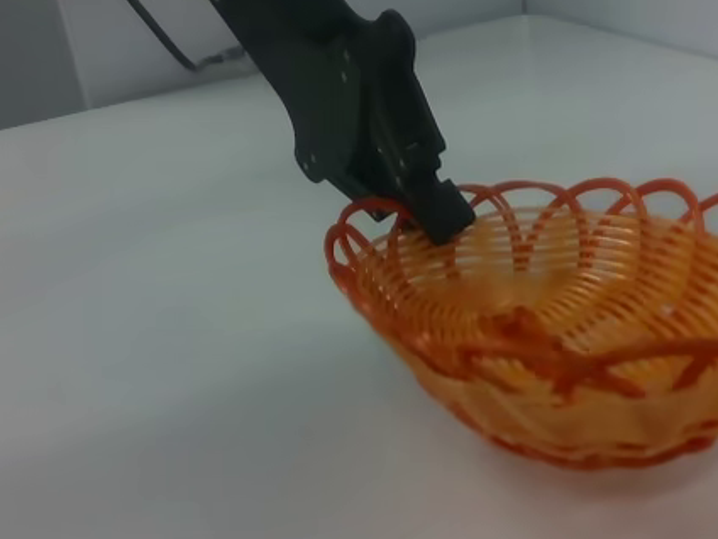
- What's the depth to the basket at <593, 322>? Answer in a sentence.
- Measured from the camera, the basket at <593, 322> is 37.1 cm away.
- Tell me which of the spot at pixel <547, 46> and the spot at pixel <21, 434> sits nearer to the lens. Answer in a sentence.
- Measured from the camera, the closer of the spot at pixel <547, 46> and the spot at pixel <21, 434> is the spot at pixel <21, 434>.
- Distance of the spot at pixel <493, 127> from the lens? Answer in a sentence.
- From the viewpoint of this photo, the spot at pixel <493, 127> is 65.2 cm away.
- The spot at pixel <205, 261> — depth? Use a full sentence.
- The distance from the camera to the spot at pixel <205, 261> comes out to 52.0 cm.
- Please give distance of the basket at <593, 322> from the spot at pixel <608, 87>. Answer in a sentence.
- The distance separating the basket at <593, 322> and the spot at pixel <608, 87> is roughly 37.0 cm.
